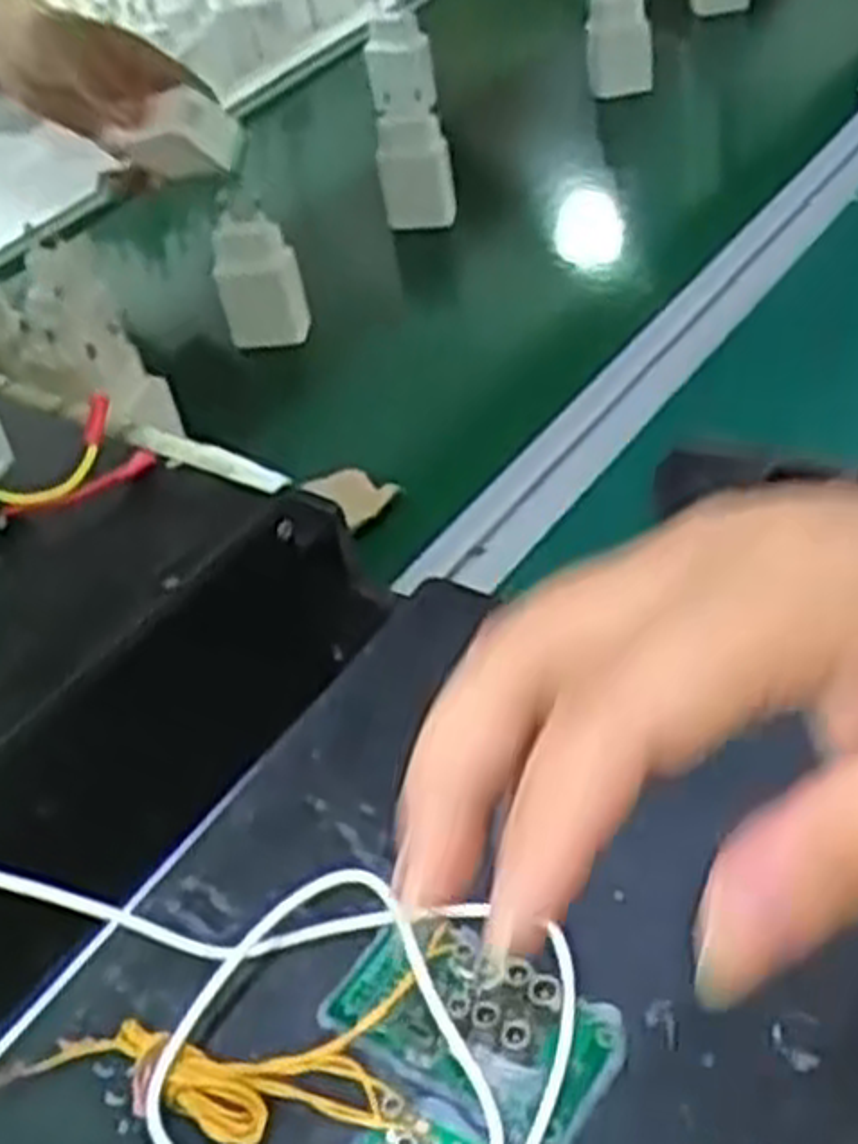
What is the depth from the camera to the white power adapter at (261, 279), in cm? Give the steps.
Edge pixels: (228, 208), (267, 349)
True span across the view ≈ 7.7 cm
Apparent span = √((267 - 228)² + (349 - 208)²) = 146 px
Focal length ≈ 1340 px
Depth = focal length · true span / apparent span = 1340 · 7.7 / 146 = 70.7 cm
